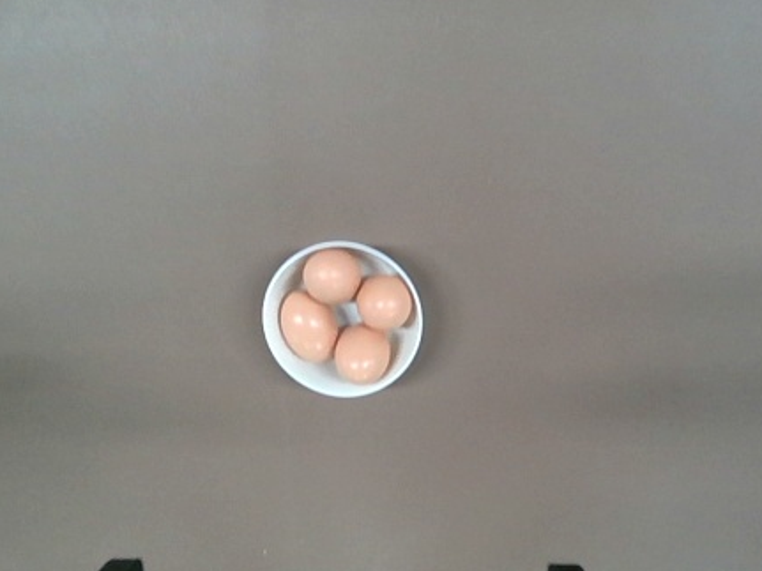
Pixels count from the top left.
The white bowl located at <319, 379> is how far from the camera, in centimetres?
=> 53.0 cm
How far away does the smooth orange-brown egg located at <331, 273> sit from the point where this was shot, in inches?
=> 19.3 in
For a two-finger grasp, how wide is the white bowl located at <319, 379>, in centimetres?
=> 12.1 cm
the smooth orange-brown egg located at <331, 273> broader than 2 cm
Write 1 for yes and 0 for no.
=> 1
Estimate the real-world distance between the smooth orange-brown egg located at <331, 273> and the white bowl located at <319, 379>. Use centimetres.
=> 8.9 cm
